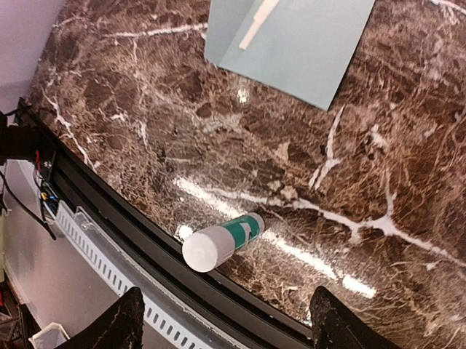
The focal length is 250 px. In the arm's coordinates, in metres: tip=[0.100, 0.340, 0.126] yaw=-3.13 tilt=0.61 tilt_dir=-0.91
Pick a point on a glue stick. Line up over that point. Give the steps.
Glue stick: at (211, 245)
Where the gripper would land: (282, 241)
Error right in the picture ≈ -0.023 m
Error up in the picture ≈ 0.015 m
Picture right, in the arm's axes = (cos(yaw), sin(yaw)) = (cos(-3.13), sin(-3.13)) = (-1.000, -0.012)
Picture up, in the arm's axes = (-sin(yaw), cos(yaw)) = (0.012, -1.000)
Move = error right * picture right + error up * picture up = -0.023 * (-1.000, -0.012) + 0.015 * (0.012, -1.000) = (0.023, -0.015) m
Target = tip + move = (0.100, 0.340) + (0.023, -0.015) = (0.123, 0.325) m
Distance to move = sqrt(0.023^2 + (-0.015)^2) = 0.027 m
Already lined up (within 0.02 m)? 0.027 >= 0.02, so no
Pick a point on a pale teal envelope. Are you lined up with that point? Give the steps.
Pale teal envelope: at (300, 52)
Where the gripper would land: (282, 241)
Error right in the picture ≈ 0.022 m
Error up in the picture ≈ 0.160 m
Picture right, in the arm's axes = (cos(yaw), sin(yaw)) = (cos(-3.13), sin(-3.13)) = (-1.000, -0.012)
Picture up, in the arm's axes = (-sin(yaw), cos(yaw)) = (0.012, -1.000)
Move = error right * picture right + error up * picture up = 0.022 * (-1.000, -0.012) + 0.160 * (0.012, -1.000) = (-0.020, -0.160) m
Target = tip + move = (0.100, 0.340) + (-0.020, -0.160) = (0.080, 0.180) m
Distance to move = sqrt((-0.020)^2 + (-0.160)^2) = 0.161 m
Lined up (within 0.02 m)? 0.161 >= 0.02, so no
